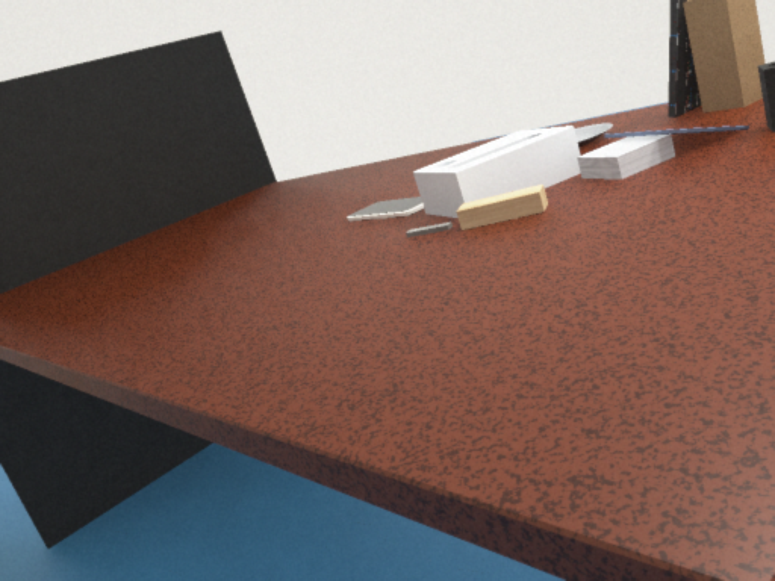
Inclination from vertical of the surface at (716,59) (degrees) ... 0
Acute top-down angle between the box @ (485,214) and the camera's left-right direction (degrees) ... 20
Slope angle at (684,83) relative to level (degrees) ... 76
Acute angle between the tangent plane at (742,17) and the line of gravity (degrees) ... 0
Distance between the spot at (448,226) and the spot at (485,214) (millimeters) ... 59
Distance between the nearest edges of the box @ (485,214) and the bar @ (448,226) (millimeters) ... 20
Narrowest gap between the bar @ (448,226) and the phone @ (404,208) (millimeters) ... 125
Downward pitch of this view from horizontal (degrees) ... 16
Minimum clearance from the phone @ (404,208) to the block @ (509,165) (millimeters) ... 31
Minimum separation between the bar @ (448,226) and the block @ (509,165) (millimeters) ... 24
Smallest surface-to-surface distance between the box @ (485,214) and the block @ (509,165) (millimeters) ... 13
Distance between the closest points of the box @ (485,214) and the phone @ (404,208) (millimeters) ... 173
